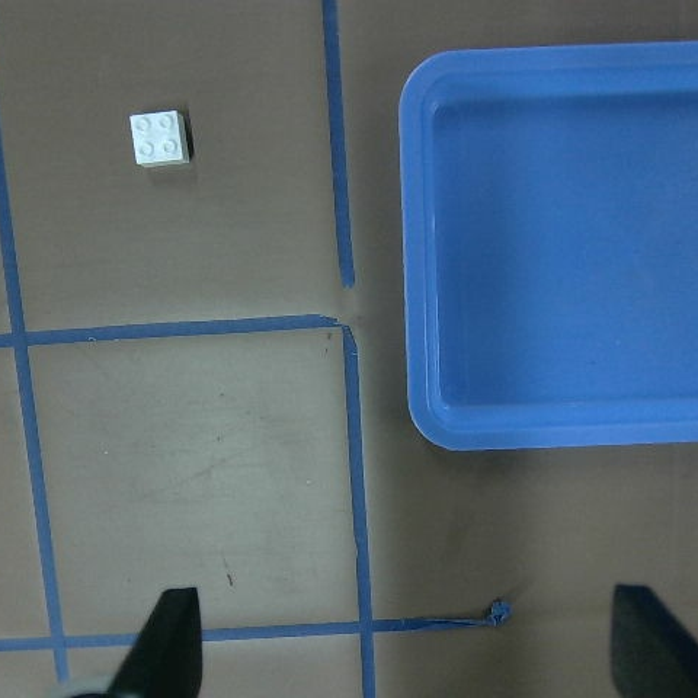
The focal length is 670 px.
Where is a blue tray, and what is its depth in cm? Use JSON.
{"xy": [610, 210], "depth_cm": 47.7}
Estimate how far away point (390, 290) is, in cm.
48.7
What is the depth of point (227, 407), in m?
0.501
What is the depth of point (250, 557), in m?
0.518
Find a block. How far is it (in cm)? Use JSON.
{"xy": [157, 131], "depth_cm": 46.5}
